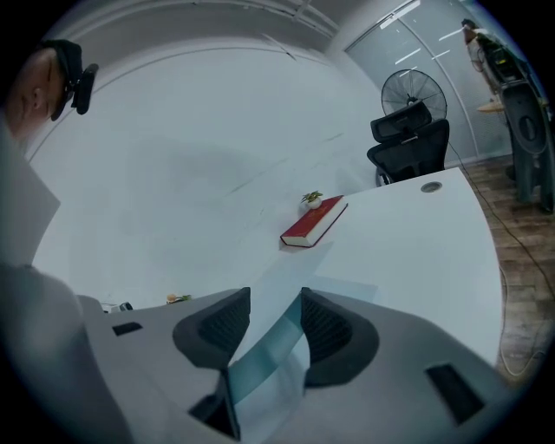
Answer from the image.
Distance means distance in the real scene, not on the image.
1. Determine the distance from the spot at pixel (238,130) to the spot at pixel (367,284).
Somewhere around 27.2 inches.
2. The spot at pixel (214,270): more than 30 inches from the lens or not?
Nope.
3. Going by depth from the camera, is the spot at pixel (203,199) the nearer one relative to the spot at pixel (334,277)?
Nope.
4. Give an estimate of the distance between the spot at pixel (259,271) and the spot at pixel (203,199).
Straight line: 13.4 inches.
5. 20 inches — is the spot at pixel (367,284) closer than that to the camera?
Yep.
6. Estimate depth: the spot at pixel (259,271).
That's 19.0 inches.
